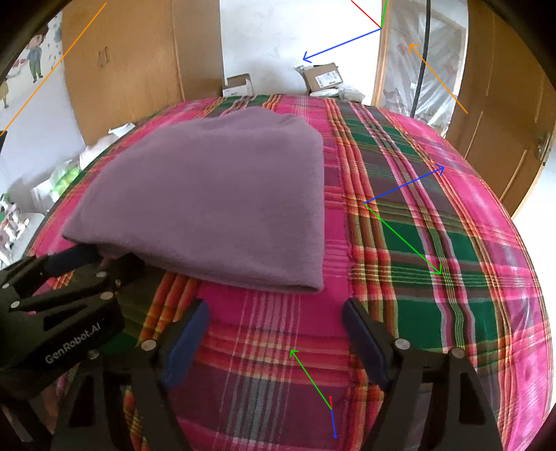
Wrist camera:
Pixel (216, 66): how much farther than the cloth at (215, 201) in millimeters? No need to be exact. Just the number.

765

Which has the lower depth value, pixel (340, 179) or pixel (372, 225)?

pixel (372, 225)

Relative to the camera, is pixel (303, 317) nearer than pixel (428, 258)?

Yes

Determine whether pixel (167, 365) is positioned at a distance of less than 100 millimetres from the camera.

Yes

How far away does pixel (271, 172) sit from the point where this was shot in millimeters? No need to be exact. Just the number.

141

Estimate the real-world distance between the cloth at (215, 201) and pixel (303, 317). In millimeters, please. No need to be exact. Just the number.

88

